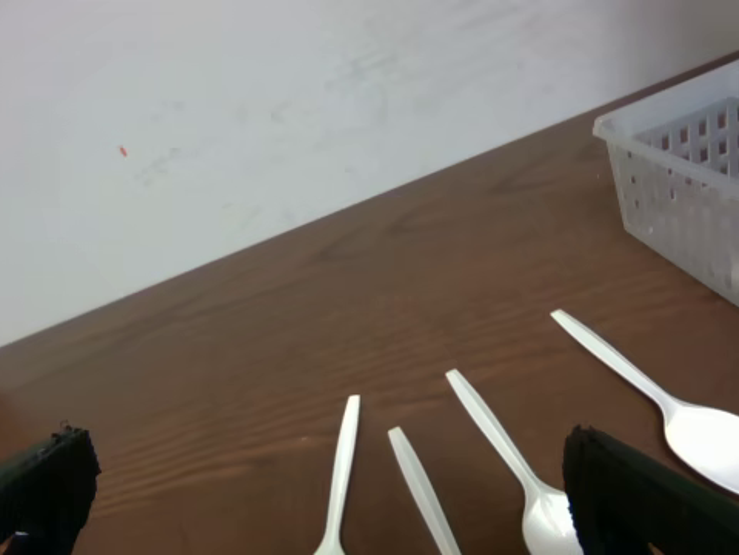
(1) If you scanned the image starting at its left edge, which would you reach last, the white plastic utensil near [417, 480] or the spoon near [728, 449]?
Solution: The spoon
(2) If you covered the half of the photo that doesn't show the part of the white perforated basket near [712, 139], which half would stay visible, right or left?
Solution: Right
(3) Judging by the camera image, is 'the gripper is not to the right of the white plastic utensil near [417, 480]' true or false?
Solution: True
